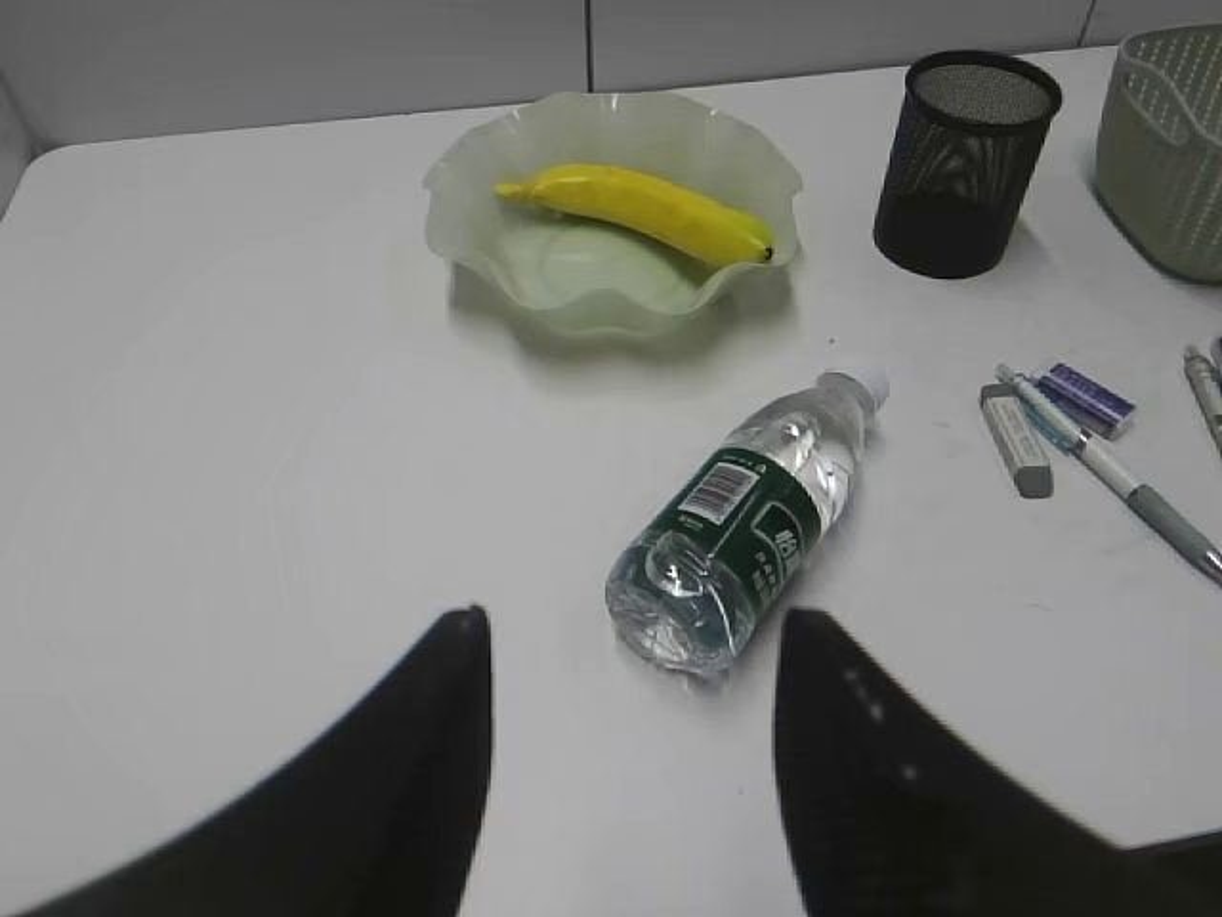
Seen from the camera, does the yellow banana at 680,218 have to move closer or farther to get over to the bottle at 694,587? Closer.
To sit in the horizontal centre of the image, should the eraser at 1003,411 move right or left? Left.
Which direction, right or left, gets the white cap at 867,373 over to the yellow banana at 680,218? Left.
In the image, does the yellow banana at 680,218 appear up or down from the eraser at 1003,411? Up.
Is the bottle at 694,587 too wide to be grasped by fingers that can open only to 7 cm? (yes/no) No.
